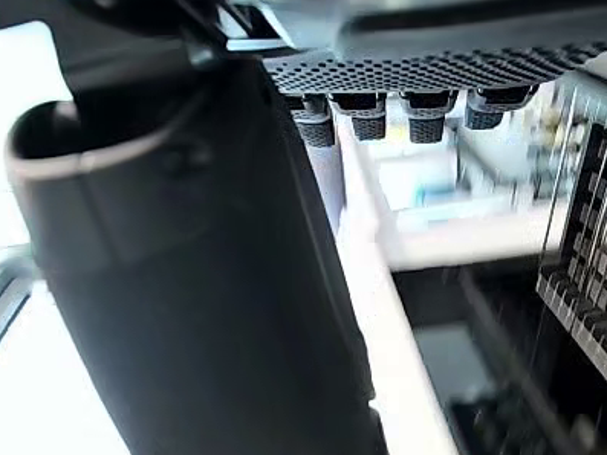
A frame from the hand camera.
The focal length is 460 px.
i need the depth for pixel x=532, y=45
around 5.5 centimeters

Is pixel x=275, y=55 nearer the camera than pixel x=367, y=2, or is it the reverse?
pixel x=367, y=2

How far into the scene is pixel x=561, y=318, counting from the camera?
around 59.5 centimeters

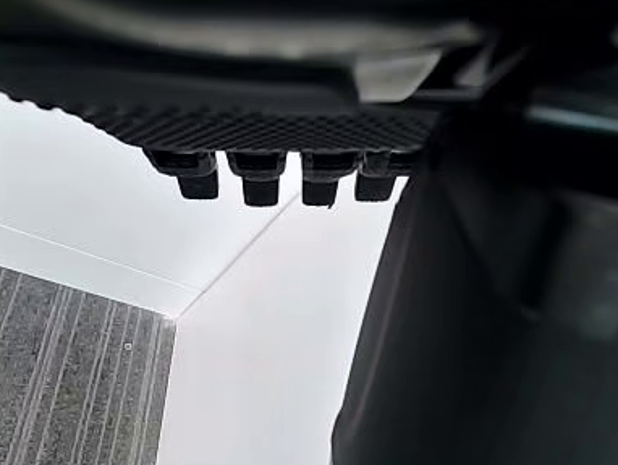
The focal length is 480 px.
i need the depth for pixel x=117, y=190
around 53.1 centimeters

Is pixel x=89, y=128 nearer the camera than pixel x=309, y=146, or is it the reverse?
pixel x=309, y=146

How far into the scene is pixel x=316, y=258, counting from the camera?
around 44.8 centimeters

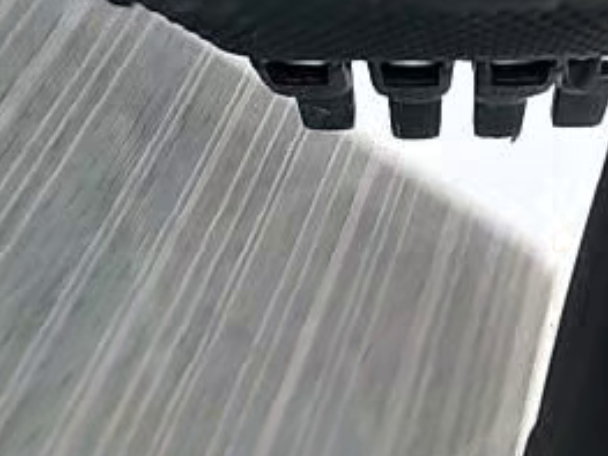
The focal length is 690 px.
i need the depth for pixel x=382, y=274
around 75.9 centimeters

Is pixel x=45, y=380 nearer the camera than pixel x=440, y=276, or is it the reverse?
pixel x=45, y=380

How far into the scene is pixel x=213, y=207, counting from the camera?
around 71.2 centimeters

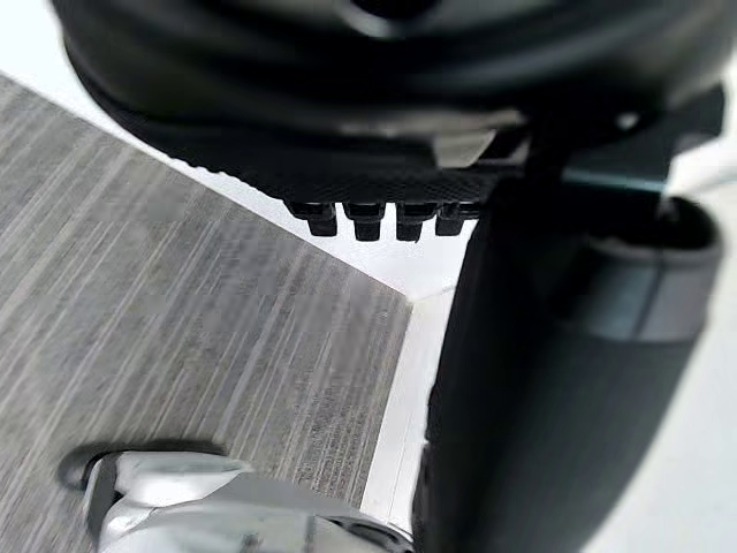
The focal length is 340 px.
i need the depth for pixel x=274, y=250
around 66.8 centimeters

Is pixel x=120, y=395 nearer the camera than pixel x=234, y=294, or is it the reverse?
pixel x=120, y=395

How far into the scene is pixel x=120, y=235, counting from the camera?
around 54.9 centimeters

